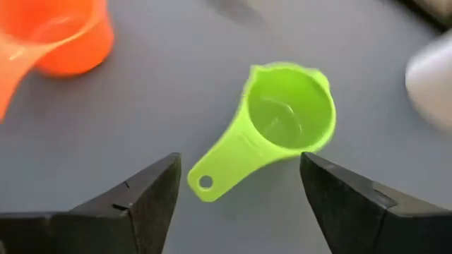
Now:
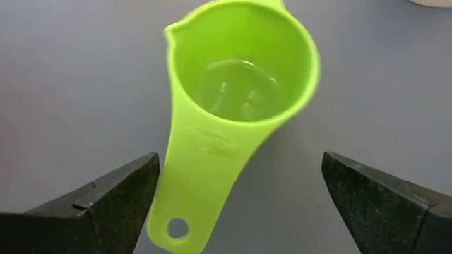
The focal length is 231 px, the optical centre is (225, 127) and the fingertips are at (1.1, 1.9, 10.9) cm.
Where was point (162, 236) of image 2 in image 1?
[195, 183]
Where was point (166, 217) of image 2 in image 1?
[201, 173]
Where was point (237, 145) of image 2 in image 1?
[263, 154]
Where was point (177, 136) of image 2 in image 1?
[232, 133]
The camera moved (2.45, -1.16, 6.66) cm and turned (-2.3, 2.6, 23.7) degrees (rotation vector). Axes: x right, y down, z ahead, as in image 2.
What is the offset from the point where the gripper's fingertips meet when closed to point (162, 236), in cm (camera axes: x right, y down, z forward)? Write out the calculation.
Same point in image 1: (195, 183)
Lens distortion: small
With the camera's turn undone = (195, 183) rotated by (2.3, -2.6, -23.7) degrees = (208, 183)
Disparity in y = 183 - 236 = -53 px
Pixels from centre = 183 - 127 = 56 px
Depth = (focal length × move down - pixels from centre × move ahead) / disparity = (231 × (-1.16) - 56 × 6.66) / (-53) = (-267.96 - 372.96) / (-53) = -640.92 / (-53) = 12.1 cm
Right of the camera = (x - centre x) × depth / focal length = (162 - 225) × 12.1 / 231 = -3.3 cm
Down from the camera = (y - centre y) × depth / focal length = (236 - 127) × 12.1 / 231 = 5.7 cm
Offset = (right, down, depth) - fingertips = (-3.3, 5.7, 12.1) - (1.1, 1.9, 10.9) = (-4.4, 3.8, 1.2) cm
Between the fingers? no
